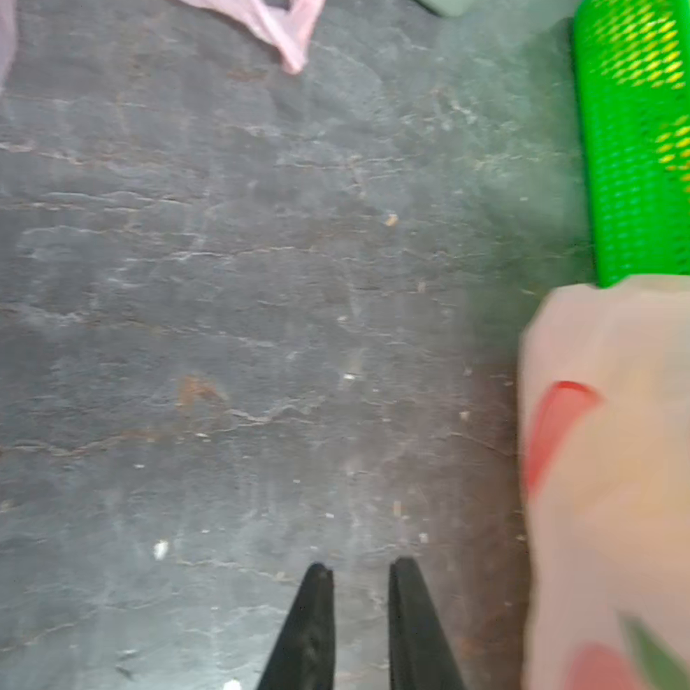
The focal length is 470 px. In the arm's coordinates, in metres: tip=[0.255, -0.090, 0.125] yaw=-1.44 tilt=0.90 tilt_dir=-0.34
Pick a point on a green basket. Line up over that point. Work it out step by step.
Green basket: pixel (651, 117)
Where the gripper would land: (220, 563)
Offset right in the picture ~ 0.242 m
Offset up in the picture ~ 0.251 m
Picture right, in the arm's axes = (cos(yaw), sin(yaw)) = (cos(-1.44), sin(-1.44)) = (0.130, -0.991)
Picture up, in the arm's axes = (-sin(yaw), cos(yaw)) = (0.991, 0.130)
Move = offset right * picture right + offset up * picture up = 0.242 * (0.130, -0.991) + 0.251 * (0.991, 0.130) = (0.280, -0.207) m
Target = tip + move = (0.255, -0.090) + (0.280, -0.207) = (0.535, -0.297) m
Length of the move = sqrt(0.280**2 + (-0.207)**2) = 0.348 m
Lined up to begin with (within 0.02 m)? 0.348 >= 0.02, so no
